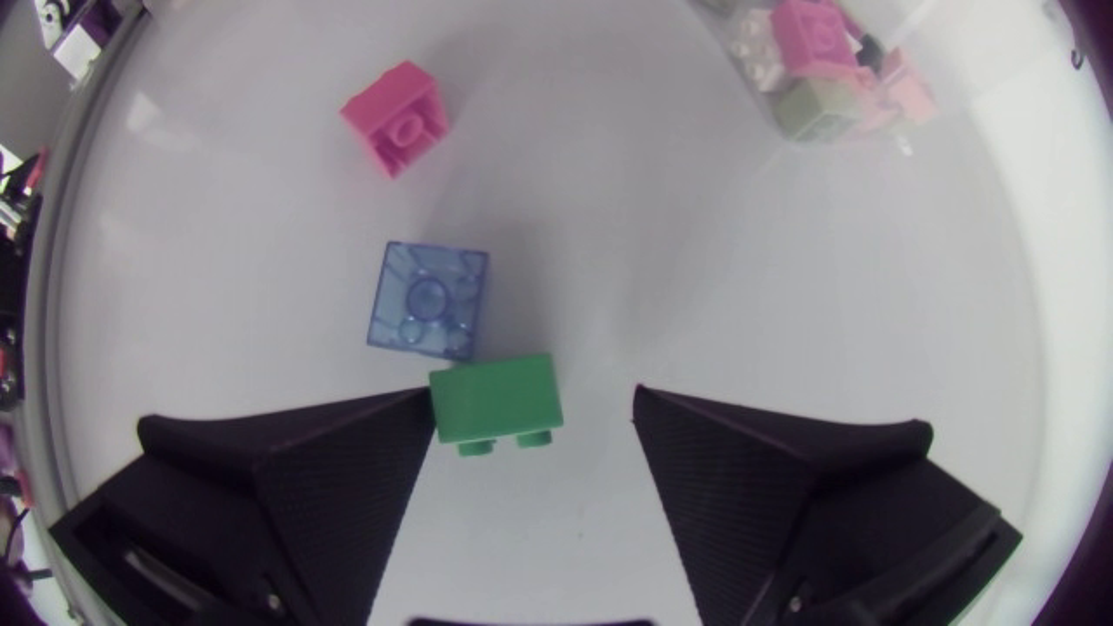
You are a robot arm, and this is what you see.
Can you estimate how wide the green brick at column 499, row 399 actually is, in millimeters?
Looks like 19 mm.
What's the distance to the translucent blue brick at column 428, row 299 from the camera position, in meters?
Roughly 0.110 m from the viewpoint.
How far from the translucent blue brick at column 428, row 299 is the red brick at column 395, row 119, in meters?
I get 0.065 m.
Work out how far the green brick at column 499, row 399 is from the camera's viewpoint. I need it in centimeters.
Depth: 9.5 cm.
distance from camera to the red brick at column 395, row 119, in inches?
It's 4.7 in away.
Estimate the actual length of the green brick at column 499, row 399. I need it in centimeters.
My estimate is 3.3 cm.
